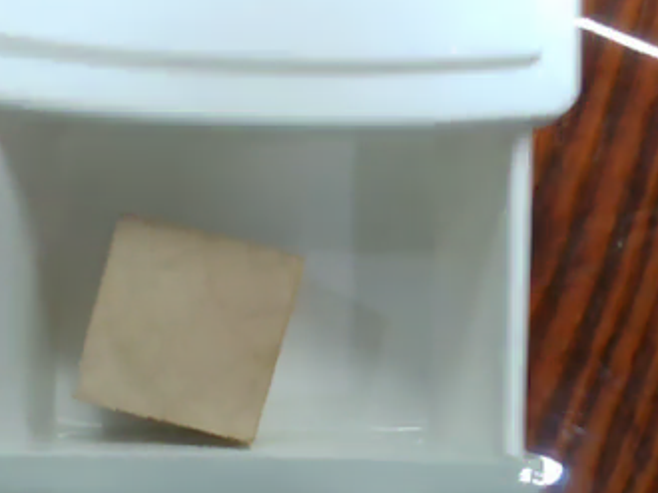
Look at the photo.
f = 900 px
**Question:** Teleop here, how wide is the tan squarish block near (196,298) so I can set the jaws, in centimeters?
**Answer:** Close to 5.5 centimeters.

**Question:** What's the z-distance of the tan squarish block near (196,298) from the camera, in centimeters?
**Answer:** Somewhere near 26.5 centimeters.

